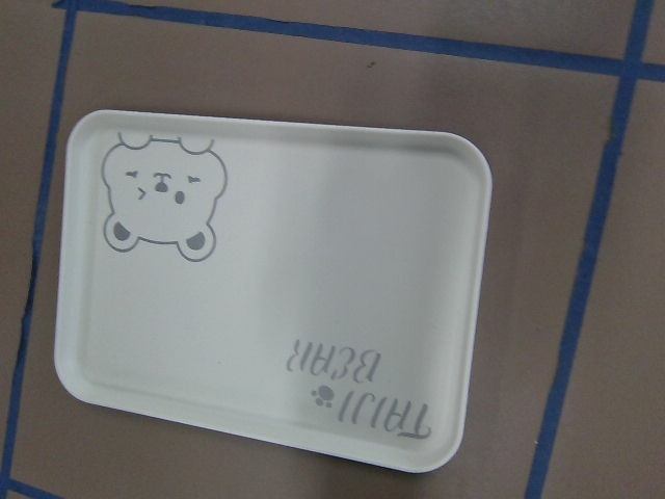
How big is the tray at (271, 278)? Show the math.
True size ≈ 31.1 cm
Edges: (60, 277), (477, 305)
Size in the image = sqrt((477 - 60)^2 + (305 - 277)^2) = 418 px
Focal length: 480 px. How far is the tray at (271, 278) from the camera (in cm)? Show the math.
Distance = focal length * true size / size in the image = 480 * 31.1 / 418 = 35.7 cm
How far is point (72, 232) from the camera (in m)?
0.371
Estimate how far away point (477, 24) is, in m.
0.311
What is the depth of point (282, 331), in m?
0.344
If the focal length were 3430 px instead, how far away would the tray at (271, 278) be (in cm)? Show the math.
Distance = focal length * true size / size in the image = 3430 * 31.1 / 418 = 255.2 cm
